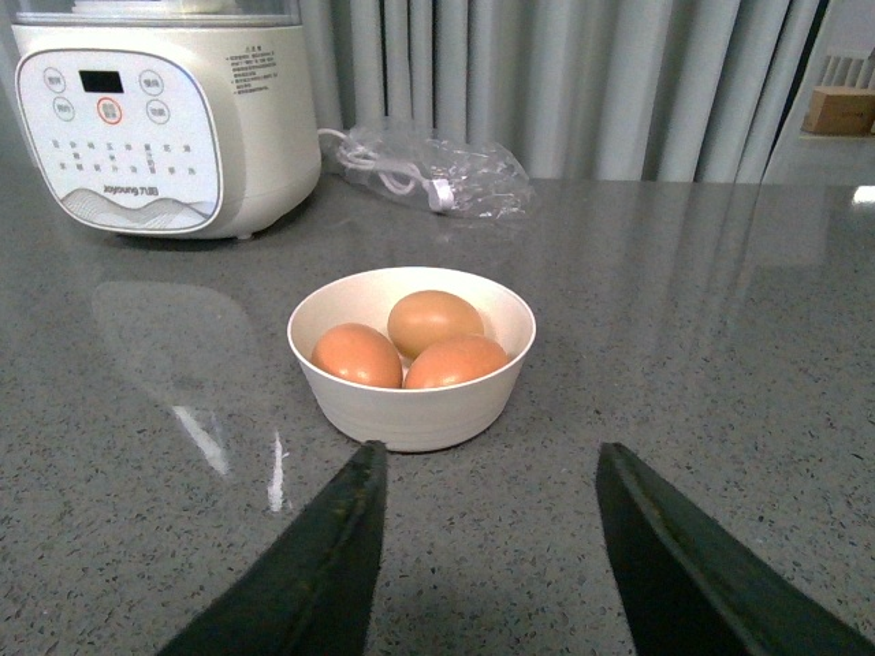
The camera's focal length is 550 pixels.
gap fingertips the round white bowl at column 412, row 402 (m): 0.120
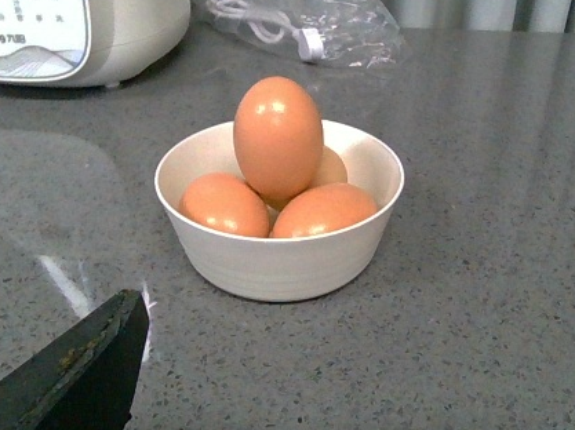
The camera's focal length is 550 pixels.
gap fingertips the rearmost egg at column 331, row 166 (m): 0.189
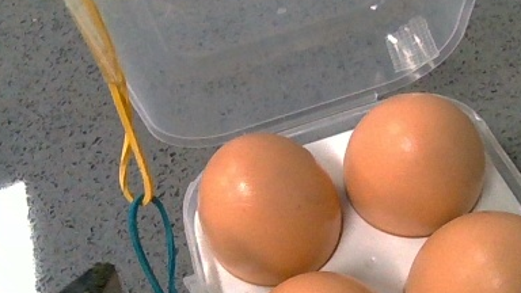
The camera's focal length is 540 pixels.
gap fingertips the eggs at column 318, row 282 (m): 0.025
